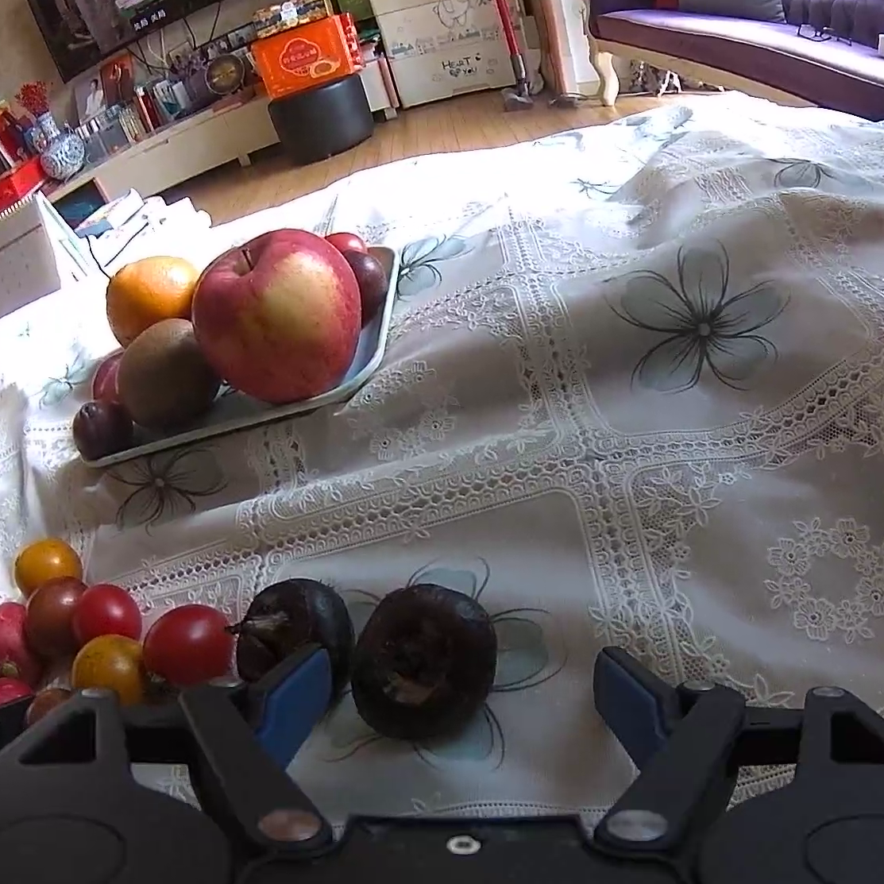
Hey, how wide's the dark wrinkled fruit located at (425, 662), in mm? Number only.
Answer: 40
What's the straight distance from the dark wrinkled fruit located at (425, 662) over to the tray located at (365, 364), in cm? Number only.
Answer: 14.9
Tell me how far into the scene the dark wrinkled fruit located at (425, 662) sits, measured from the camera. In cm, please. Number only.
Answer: 15.7
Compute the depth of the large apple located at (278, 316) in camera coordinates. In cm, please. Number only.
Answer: 21.4
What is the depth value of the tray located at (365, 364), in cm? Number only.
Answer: 25.6
